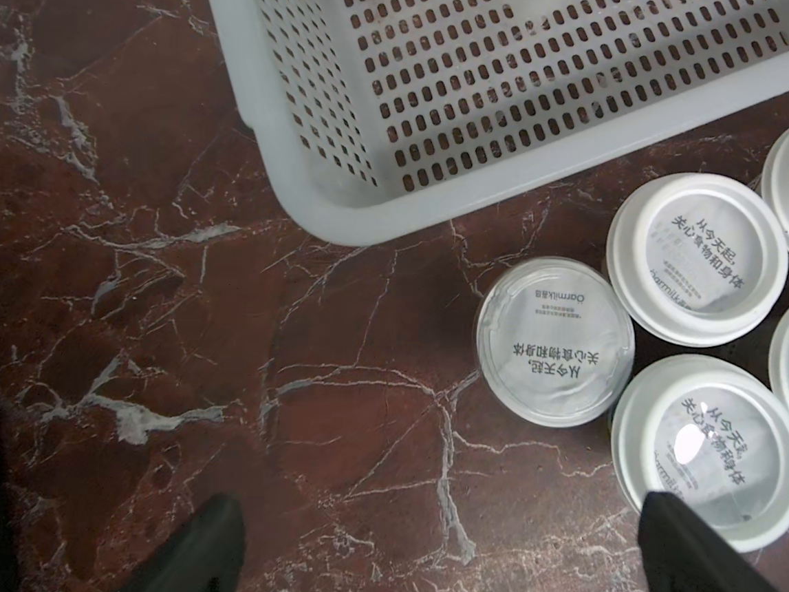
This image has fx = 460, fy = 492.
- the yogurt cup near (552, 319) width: 69 mm.
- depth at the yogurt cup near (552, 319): 217 mm.
